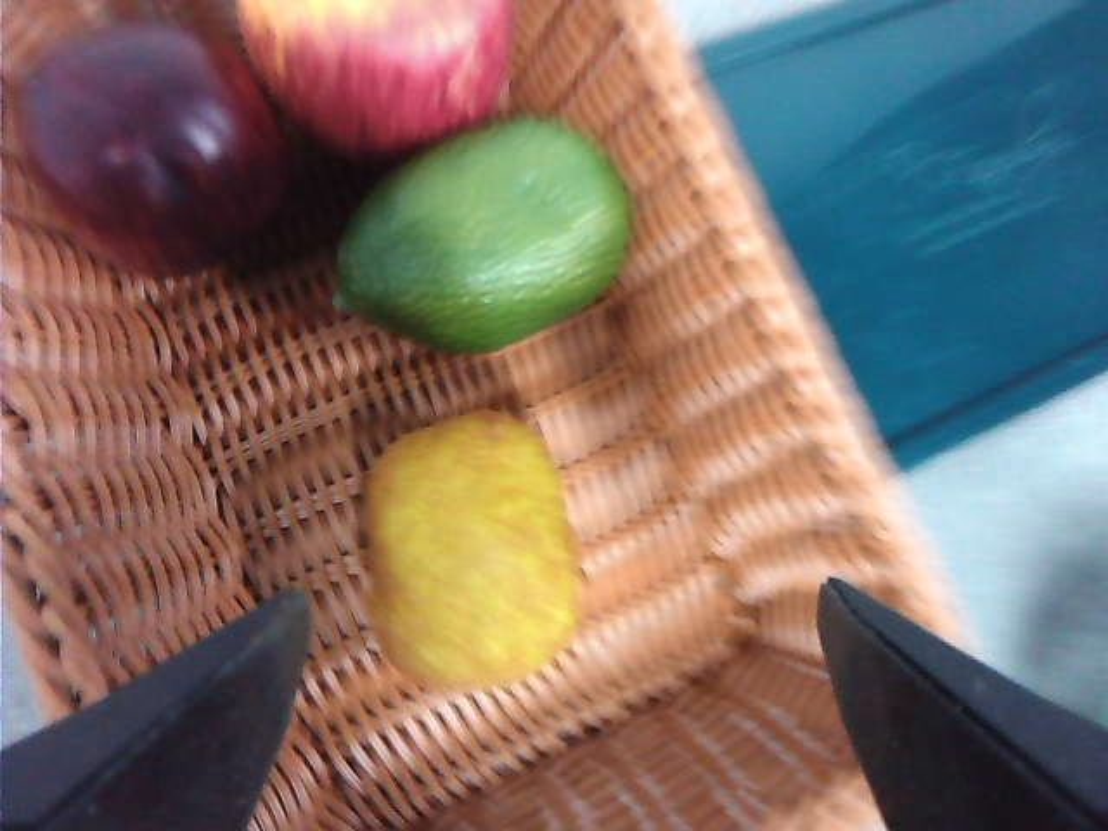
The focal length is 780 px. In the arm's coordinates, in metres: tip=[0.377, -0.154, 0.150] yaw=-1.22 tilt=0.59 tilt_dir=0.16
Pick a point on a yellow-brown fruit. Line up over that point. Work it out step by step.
Yellow-brown fruit: pixel (473, 547)
Where the gripper would land: (536, 602)
Offset right in the image ≈ -0.014 m
Offset up in the image ≈ 0.013 m
Image right, in the arm's axes = (cos(yaw), sin(yaw)) = (cos(-1.22), sin(-1.22)) = (0.344, -0.939)
Image up, in the arm's axes = (-sin(yaw), cos(yaw)) = (0.939, 0.344)
Move = offset right × image right + offset up × image up = -0.014 × (0.344, -0.939) + 0.013 × (0.939, 0.344) = (0.007, 0.018) m
Target = tip + move = (0.377, -0.154) + (0.007, 0.018) = (0.384, -0.136) m
Distance to move = √(0.007² + 0.018²) = 0.019 m
Lined up before the move (within 0.02 m)? 0.019 < 0.02, so yes
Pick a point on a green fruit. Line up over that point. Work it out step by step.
Green fruit: pixel (487, 234)
Where the gripper would land: (536, 602)
Offset right in the image ≈ -0.013 m
Offset up in the image ≈ 0.091 m
Image right, in the arm's axes = (cos(yaw), sin(yaw)) = (cos(-1.22), sin(-1.22)) = (0.344, -0.939)
Image up, in the arm's axes = (-sin(yaw), cos(yaw)) = (0.939, 0.344)
Move = offset right × image right + offset up × image up = -0.013 × (0.344, -0.939) + 0.091 × (0.939, 0.344) = (0.081, 0.044) m
Target = tip + move = (0.377, -0.154) + (0.081, 0.044) = (0.458, -0.110) m
Distance to move = √(0.081² + 0.044²) = 0.092 m
Lined up before the move (within 0.02 m)? 0.092 ≥ 0.02, so no
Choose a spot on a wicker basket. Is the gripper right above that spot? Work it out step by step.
Wicker basket: pixel (695, 435)
Where the gripper would land: (536, 602)
Offset right in the image ≈ 0.052 m
Offset up in the image ≈ 0.048 m
Image right, in the arm's axes = (cos(yaw), sin(yaw)) = (cos(-1.22), sin(-1.22)) = (0.344, -0.939)
Image up, in the arm's axes = (-sin(yaw), cos(yaw)) = (0.939, 0.344)
Move = offset right × image right + offset up × image up = 0.052 × (0.344, -0.939) + 0.048 × (0.939, 0.344) = (0.063, -0.032) m
Target = tip + move = (0.377, -0.154) + (0.063, -0.032) = (0.440, -0.186) m
Distance to move = √(0.063² + (-0.032)²) = 0.071 m
Lined up (within 0.02 m)? 0.071 ≥ 0.02, so no
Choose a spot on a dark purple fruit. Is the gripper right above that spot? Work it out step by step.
Dark purple fruit: pixel (149, 139)
Where the gripper would land: (536, 602)
Offset right in the image ≈ -0.090 m
Offset up in the image ≈ 0.105 m
Image right, in the arm's axes = (cos(yaw), sin(yaw)) = (cos(-1.22), sin(-1.22)) = (0.344, -0.939)
Image up, in the arm's axes = (-sin(yaw), cos(yaw)) = (0.939, 0.344)
Move = offset right × image right + offset up × image up = -0.090 × (0.344, -0.939) + 0.105 × (0.939, 0.344) = (0.068, 0.121) m
Target = tip + move = (0.377, -0.154) + (0.068, 0.121) = (0.445, -0.033) m
Distance to move = √(0.068² + 0.121²) = 0.139 m
Lined up (within 0.02 m)? 0.139 ≥ 0.02, so no
